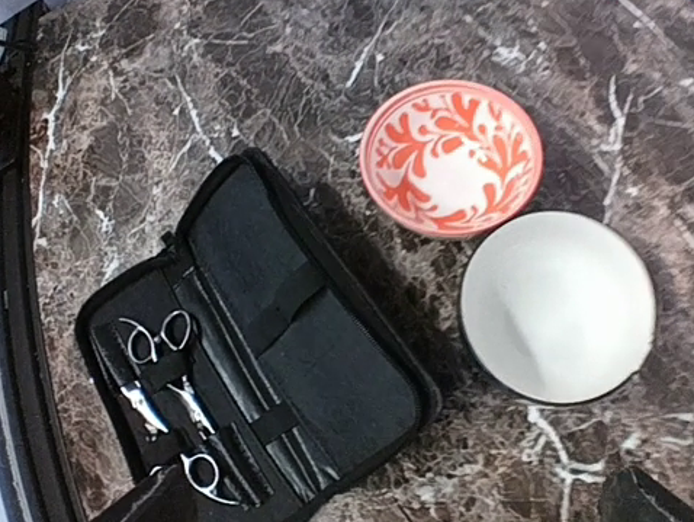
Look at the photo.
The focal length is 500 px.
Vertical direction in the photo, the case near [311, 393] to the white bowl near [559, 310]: up.
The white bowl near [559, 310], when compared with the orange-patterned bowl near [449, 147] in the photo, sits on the right.
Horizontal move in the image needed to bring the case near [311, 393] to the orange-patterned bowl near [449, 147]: right.
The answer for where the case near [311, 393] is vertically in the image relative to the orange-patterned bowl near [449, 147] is down.
